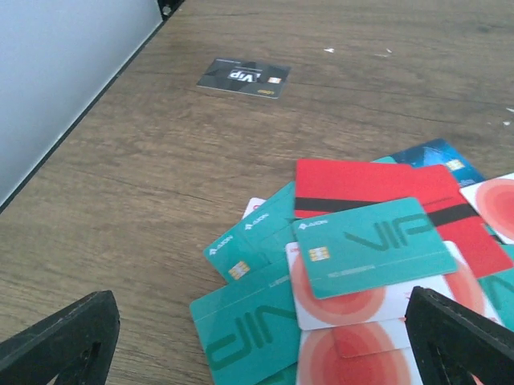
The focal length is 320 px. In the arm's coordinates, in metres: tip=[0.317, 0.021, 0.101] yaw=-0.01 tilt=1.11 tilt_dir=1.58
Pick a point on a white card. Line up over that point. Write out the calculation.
White card: at (491, 196)
Going straight down, the gripper lands at: (269, 364)
Offset right in the image ≈ 0.157 m
Offset up in the image ≈ 0.101 m
Image right, in the arm's axes = (cos(yaw), sin(yaw)) = (cos(-0.01), sin(-0.01)) = (1.000, -0.010)
Image up, in the arm's axes = (-sin(yaw), cos(yaw)) = (0.010, 1.000)
Move = offset right × image right + offset up × image up = 0.157 × (1.000, -0.010) + 0.101 × (0.010, 1.000) = (0.158, 0.099) m
Goal = tip + move = (0.317, 0.021) + (0.158, 0.099) = (0.475, 0.120) m
Length of the move = √(0.158² + 0.099²) = 0.186 m
Lined up to begin with (within 0.02 m)? 0.186 ≥ 0.02, so no
